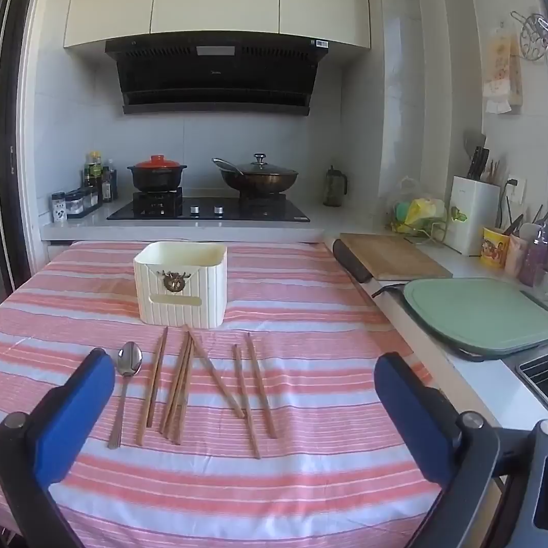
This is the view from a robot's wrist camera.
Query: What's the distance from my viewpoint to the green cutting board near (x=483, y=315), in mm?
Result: 465 mm
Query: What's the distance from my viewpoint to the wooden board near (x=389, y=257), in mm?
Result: 738 mm
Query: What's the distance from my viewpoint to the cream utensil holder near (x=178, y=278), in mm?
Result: 528 mm
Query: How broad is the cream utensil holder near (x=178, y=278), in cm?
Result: 16.3 cm
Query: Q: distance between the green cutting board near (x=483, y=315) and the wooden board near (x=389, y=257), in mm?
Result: 307 mm
